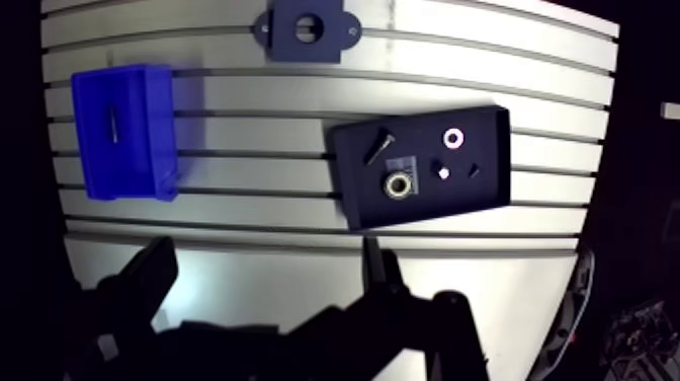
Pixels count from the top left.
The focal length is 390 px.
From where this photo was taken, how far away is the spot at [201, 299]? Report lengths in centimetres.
~52.8 centimetres
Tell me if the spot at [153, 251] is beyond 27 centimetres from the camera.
No
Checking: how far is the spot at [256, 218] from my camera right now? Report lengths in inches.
~19.4 inches
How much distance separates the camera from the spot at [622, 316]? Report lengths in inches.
~68.3 inches
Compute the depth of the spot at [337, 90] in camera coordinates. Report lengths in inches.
~17.1 inches
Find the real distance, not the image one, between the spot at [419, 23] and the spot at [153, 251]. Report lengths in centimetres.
~38.0 centimetres
